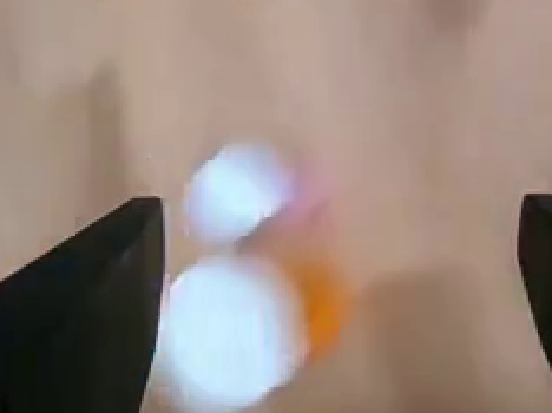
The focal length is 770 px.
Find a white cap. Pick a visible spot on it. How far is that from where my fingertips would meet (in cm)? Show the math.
Where the fingertips would meet: pixel (353, 223), depth ≈ 10.9 cm
White cap: pixel (230, 352), depth ≈ 23.4 cm
Ahead = object depth - fingertip depth = 23.4 - 10.9 = 12.5 cm
Right of the fingertips ≈ -2.6 cm
Down from the fingertips ≈ 6.1 cm
Total distance = sqrt(ahead^2 + right^2 + down^2) = sqrt(12.5^2 + (-2.6)^2 + 6.1^2) = 14.1 cm
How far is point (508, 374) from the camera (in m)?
0.26
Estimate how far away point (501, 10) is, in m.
0.28
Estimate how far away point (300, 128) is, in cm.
30.4
